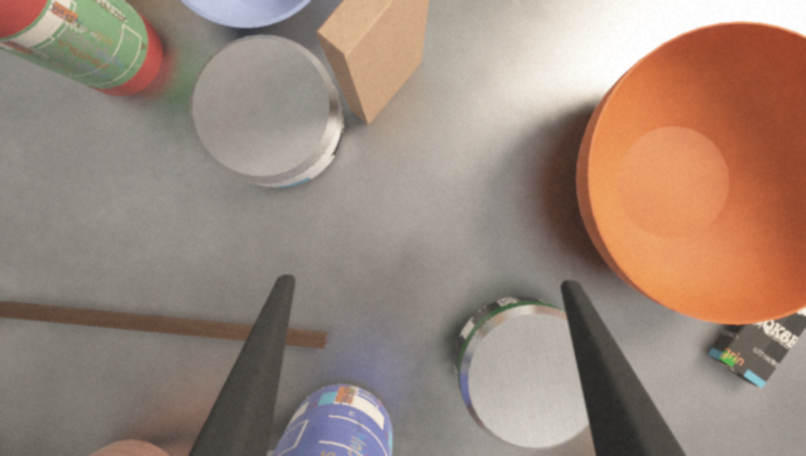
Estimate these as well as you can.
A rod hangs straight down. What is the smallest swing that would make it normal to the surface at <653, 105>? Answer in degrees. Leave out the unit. 29
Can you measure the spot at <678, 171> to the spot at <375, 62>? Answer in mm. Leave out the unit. 207
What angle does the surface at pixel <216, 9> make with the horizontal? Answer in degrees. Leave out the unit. 51
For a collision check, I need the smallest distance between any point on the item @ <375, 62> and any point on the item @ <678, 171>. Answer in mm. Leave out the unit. 101
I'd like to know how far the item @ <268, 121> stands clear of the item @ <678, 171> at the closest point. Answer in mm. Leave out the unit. 137
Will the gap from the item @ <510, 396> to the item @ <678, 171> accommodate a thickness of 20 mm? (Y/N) Y
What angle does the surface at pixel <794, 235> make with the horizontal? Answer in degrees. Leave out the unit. 45
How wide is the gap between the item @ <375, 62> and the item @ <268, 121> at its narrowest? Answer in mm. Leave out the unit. 4
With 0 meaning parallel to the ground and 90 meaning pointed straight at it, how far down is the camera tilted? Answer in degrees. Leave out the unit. 89
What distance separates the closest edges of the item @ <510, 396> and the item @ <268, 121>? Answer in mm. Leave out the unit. 134
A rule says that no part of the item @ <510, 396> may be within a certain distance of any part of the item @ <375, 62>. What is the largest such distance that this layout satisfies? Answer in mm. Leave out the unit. 139
